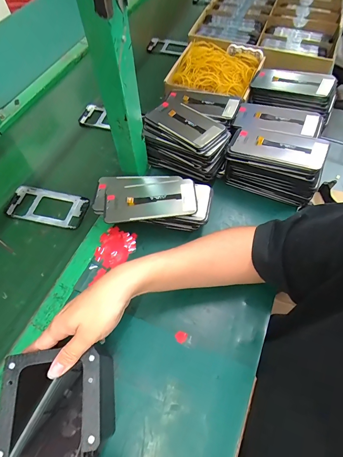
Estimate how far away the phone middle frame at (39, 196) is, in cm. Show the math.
Edges: (9, 200), (84, 215)
True span ≈ 15.3 cm
Span in pixels = sqrt((84 - 9)^2 + (215 - 200)^2) = 76 px
Focal length ≈ 270 px
Depth = focal length * true span / span in pixels = 270 * 15.3 / 76 = 54.4 cm
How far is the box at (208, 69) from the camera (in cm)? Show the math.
Edges: (164, 82), (264, 58)
True span ≈ 23.4 cm
Span in pixels = sqrt((264 - 164)^2 + (82 - 58)^2) = 103 px
Depth = focal length * true span / span in pixels = 270 * 23.4 / 103 = 61.3 cm
